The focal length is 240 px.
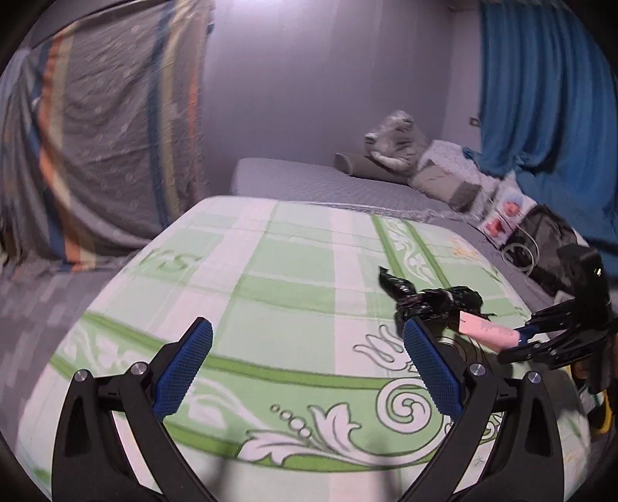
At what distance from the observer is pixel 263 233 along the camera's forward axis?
1.358 feet

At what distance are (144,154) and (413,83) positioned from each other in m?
2.236

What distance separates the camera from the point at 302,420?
15.4 cm

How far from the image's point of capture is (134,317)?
20.7cm

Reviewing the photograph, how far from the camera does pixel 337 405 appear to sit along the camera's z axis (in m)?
0.170

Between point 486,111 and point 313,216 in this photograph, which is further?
point 486,111

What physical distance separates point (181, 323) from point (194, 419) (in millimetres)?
111

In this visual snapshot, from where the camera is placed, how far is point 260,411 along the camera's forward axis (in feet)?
0.514

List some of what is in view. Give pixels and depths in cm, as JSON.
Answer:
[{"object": "mattress", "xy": [294, 278], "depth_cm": 31.7}]

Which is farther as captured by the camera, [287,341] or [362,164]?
[362,164]

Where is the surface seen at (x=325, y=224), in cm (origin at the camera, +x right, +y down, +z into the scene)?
(3.4, -5.4, 47.9)

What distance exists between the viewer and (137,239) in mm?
1142

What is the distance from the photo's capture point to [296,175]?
1.369 meters

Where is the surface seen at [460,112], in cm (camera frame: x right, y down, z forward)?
(149.9, -137.3, 169.4)

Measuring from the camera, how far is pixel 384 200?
3.921 ft

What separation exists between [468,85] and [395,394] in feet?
8.649

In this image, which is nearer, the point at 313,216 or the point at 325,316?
the point at 325,316

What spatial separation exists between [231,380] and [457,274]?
1.299 feet
